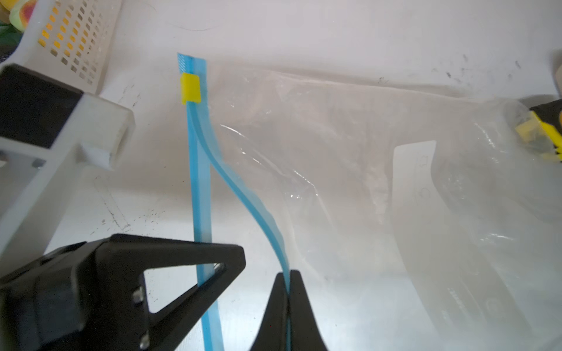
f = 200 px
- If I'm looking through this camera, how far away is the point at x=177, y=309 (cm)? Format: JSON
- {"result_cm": 11.8}
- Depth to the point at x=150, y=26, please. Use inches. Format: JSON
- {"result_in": 12.8}
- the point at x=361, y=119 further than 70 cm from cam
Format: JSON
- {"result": false}
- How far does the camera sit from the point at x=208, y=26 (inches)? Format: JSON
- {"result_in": 12.6}
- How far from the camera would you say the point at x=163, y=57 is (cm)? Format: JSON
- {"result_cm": 31.1}
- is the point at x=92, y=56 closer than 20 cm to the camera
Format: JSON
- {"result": false}
